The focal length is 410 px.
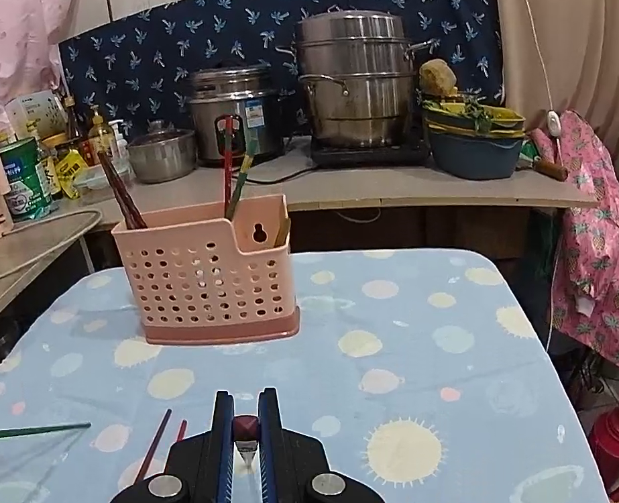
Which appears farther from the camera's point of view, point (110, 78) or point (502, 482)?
point (110, 78)

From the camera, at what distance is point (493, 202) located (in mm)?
758

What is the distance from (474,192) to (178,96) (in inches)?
38.42

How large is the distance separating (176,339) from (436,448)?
313mm

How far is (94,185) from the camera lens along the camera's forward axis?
35.69 inches

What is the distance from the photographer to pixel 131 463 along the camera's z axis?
0.303 metres

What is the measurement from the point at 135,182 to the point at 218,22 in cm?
57.3

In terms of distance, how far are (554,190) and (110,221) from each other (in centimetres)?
96.4

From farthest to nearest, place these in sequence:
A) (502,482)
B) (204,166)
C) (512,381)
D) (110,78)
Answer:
(110,78), (204,166), (512,381), (502,482)

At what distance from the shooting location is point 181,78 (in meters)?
1.231

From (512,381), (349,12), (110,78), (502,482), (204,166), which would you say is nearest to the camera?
(502,482)

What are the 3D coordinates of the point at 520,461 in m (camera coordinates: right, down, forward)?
(0.179, 0.161, 0.276)

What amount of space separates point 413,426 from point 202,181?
0.809m

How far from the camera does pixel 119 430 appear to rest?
33.7cm

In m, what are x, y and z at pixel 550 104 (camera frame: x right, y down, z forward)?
(0.742, -0.460, 1.053)

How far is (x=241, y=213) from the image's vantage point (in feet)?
1.516

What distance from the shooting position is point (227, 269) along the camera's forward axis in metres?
0.423

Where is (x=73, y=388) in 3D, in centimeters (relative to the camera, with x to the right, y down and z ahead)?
(-26.2, 15.0, 39.2)

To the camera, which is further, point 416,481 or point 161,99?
point 161,99

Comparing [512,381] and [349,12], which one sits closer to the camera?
[512,381]

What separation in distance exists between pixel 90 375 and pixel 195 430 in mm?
169

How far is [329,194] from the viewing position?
808mm

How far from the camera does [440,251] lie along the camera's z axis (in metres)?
0.623
